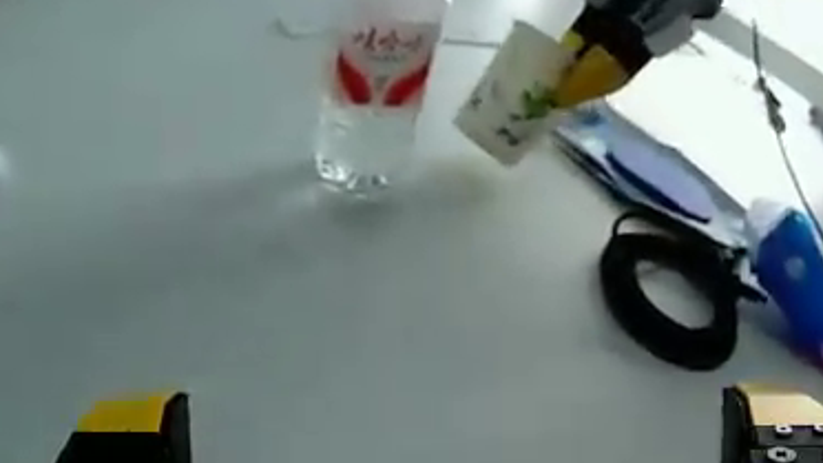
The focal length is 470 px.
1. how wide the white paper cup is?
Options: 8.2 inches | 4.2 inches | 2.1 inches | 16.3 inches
2.1 inches
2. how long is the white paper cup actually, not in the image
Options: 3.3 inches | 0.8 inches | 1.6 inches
3.3 inches
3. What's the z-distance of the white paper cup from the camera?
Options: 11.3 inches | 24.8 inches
11.3 inches
